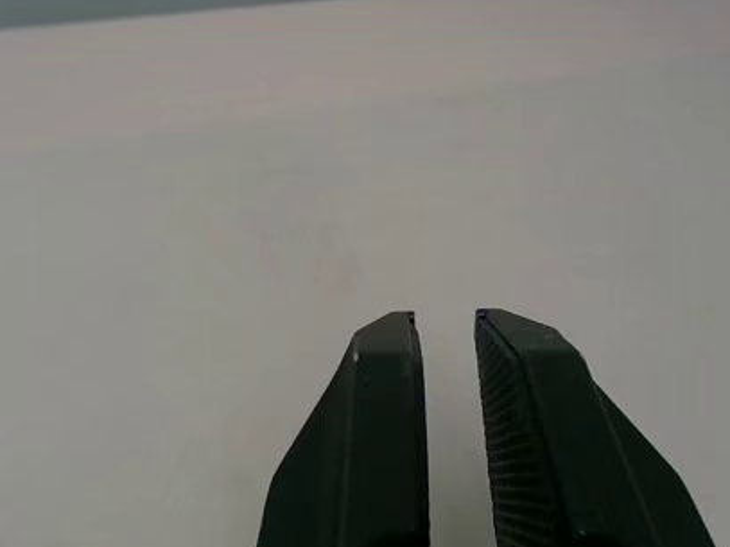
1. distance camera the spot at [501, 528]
About 8.1 cm
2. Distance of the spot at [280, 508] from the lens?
About 6.5 cm
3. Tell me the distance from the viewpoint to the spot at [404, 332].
About 8.3 cm
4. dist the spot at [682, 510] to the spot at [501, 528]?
About 2.2 cm
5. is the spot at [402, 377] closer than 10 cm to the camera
Yes
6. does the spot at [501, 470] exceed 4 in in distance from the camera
No
